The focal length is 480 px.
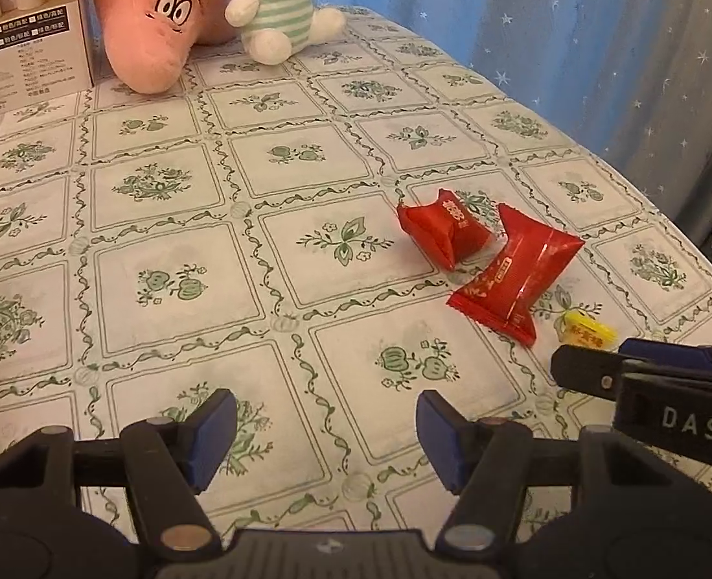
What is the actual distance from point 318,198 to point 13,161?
0.815 feet

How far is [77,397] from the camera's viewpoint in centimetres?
19.1

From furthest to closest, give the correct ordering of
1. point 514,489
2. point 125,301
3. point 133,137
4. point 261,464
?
point 133,137
point 125,301
point 261,464
point 514,489

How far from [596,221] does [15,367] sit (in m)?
0.377

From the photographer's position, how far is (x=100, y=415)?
18.8 centimetres

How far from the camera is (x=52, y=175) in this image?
291 mm

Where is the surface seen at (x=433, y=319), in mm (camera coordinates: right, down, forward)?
(40, 16, 245)

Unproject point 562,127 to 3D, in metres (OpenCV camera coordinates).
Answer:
(0.442, -0.339, 0.919)

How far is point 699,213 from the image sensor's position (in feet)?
3.295

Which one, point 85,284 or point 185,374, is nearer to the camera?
point 185,374

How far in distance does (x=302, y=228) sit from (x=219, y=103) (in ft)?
0.559

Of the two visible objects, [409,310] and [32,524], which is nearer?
[32,524]

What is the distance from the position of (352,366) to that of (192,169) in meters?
0.177

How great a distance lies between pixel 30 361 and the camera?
19.8 cm

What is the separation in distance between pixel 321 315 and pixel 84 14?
1.188 feet

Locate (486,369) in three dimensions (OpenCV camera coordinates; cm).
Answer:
(6.4, 3.9, 22.8)

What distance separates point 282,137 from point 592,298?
238 mm

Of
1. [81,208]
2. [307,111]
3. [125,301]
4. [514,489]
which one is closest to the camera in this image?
[514,489]

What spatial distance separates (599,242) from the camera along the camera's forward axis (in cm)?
30.6

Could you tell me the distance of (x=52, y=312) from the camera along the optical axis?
21.9 centimetres

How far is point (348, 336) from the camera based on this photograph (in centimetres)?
23.3

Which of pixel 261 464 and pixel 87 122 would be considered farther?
pixel 87 122

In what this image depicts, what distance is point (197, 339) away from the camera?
221 millimetres
